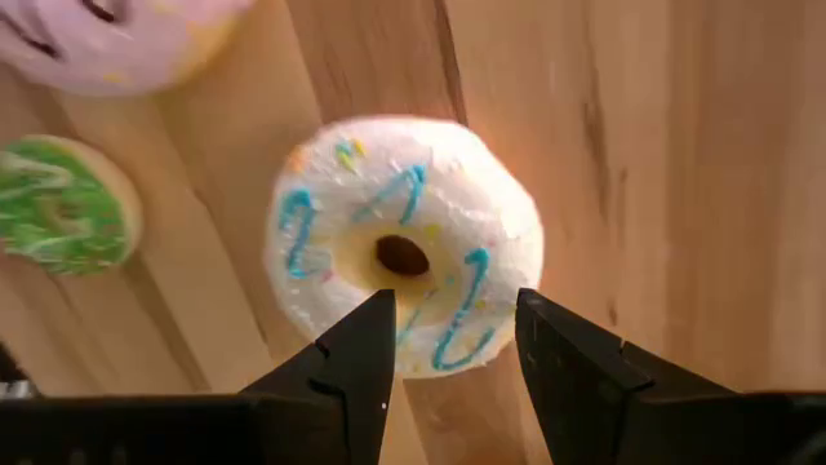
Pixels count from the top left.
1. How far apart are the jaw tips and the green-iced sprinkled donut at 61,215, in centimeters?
13.4 cm away.
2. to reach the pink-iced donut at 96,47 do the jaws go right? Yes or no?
No.
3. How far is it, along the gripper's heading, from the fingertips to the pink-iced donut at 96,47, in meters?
Roughly 0.014 m.
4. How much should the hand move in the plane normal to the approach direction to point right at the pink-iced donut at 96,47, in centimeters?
It's 8.9 cm left and 6.3 cm up.
